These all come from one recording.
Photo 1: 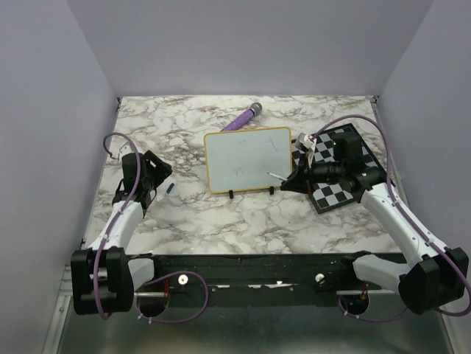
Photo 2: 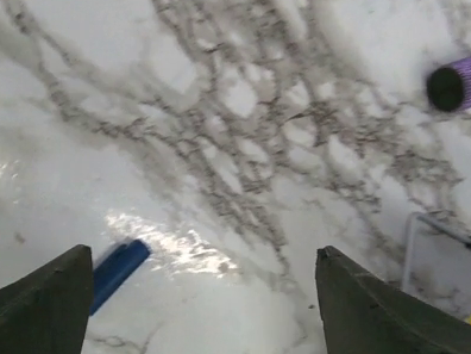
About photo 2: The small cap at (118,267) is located 89 mm from the end effector's fingertips.
